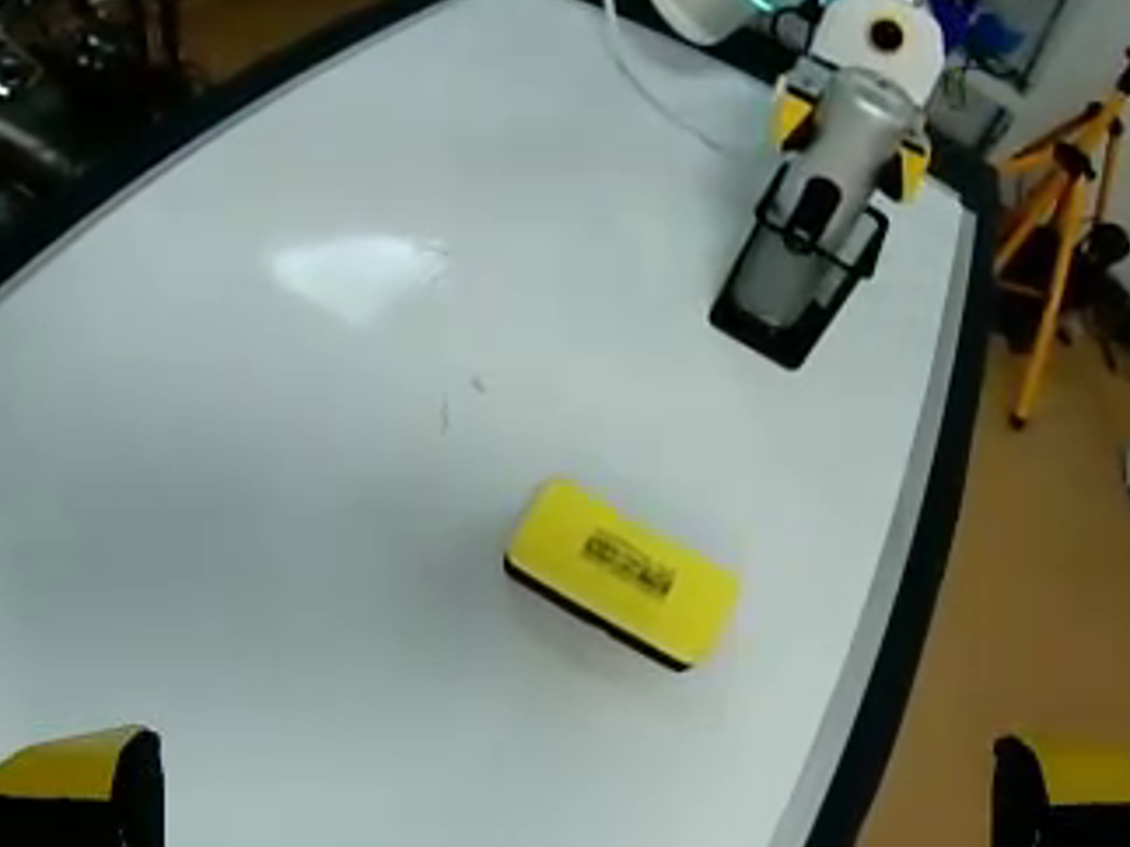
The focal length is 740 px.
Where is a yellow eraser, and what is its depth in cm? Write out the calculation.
Pixel: (578, 551)
Edges: (524, 522), (722, 632)
Apparent size = √((722 − 524)² + (632 − 522)²) = 227 px
True size ≈ 10.9 cm
Distance from the camera = focal length × true size ÷ apparent size = 740 × 10.9 ÷ 227 = 35.5 cm
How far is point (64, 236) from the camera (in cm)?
41.9
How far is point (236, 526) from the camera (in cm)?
34.4
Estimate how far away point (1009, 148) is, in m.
1.959
